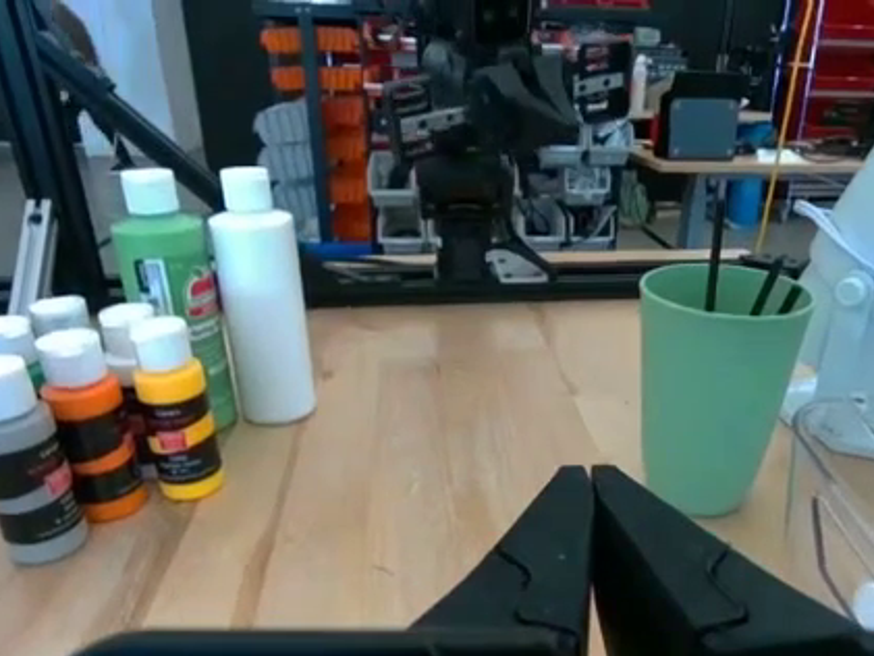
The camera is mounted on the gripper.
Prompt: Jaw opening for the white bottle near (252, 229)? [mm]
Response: roughly 48 millimetres

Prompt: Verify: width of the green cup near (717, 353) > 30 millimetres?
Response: yep

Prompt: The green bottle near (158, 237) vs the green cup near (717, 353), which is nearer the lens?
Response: the green cup

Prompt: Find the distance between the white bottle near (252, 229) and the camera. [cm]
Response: roughly 39.8 centimetres

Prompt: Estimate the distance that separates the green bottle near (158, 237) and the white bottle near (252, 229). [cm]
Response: roughly 5.0 centimetres

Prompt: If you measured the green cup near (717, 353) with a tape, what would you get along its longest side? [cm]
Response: roughly 13.5 centimetres

